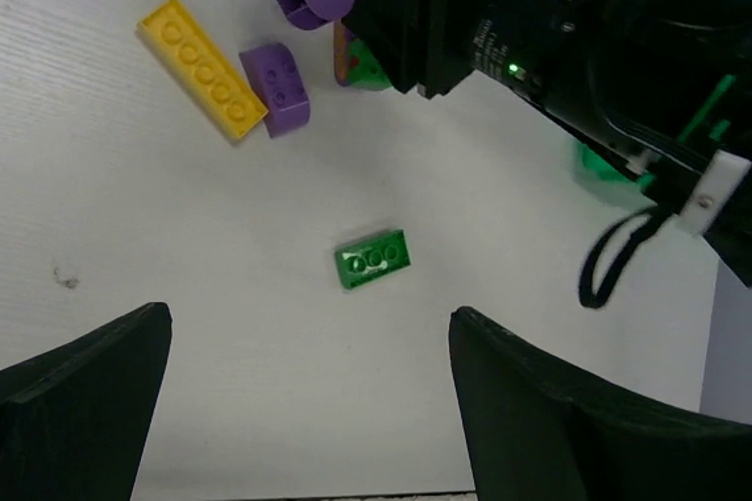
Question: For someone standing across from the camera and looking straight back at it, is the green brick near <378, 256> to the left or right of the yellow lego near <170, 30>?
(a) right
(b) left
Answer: b

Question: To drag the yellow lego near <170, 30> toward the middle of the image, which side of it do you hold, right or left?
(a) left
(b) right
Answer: b

